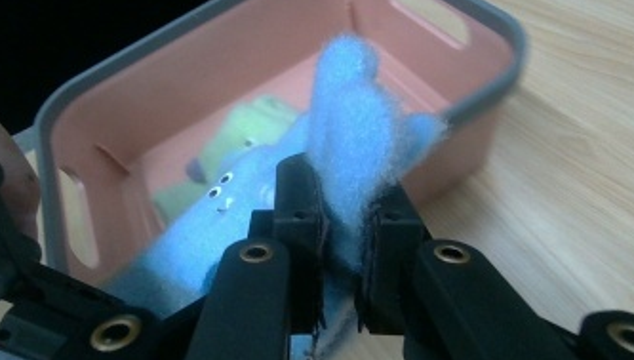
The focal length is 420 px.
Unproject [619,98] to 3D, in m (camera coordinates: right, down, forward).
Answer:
(0.198, -0.054, 0.282)

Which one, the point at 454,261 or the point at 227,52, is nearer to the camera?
the point at 454,261

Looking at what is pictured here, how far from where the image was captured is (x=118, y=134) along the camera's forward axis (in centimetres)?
32.1

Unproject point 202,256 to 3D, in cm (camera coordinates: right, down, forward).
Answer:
(-3.1, 2.0, 11.0)

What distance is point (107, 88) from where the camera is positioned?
0.294 metres

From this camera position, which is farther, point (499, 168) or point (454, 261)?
point (499, 168)

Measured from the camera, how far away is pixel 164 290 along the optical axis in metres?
0.106

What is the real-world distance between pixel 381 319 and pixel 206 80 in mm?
289

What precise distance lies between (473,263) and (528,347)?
1.9 cm

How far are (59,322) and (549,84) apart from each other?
322 mm

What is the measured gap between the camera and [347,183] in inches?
3.47

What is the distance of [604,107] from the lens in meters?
0.281

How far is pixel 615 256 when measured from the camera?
0.756ft

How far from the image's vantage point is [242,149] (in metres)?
0.262

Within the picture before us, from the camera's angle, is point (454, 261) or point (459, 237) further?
point (459, 237)

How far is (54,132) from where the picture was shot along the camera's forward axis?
0.276 metres

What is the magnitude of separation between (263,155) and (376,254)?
0.057 metres

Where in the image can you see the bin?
(459, 23)
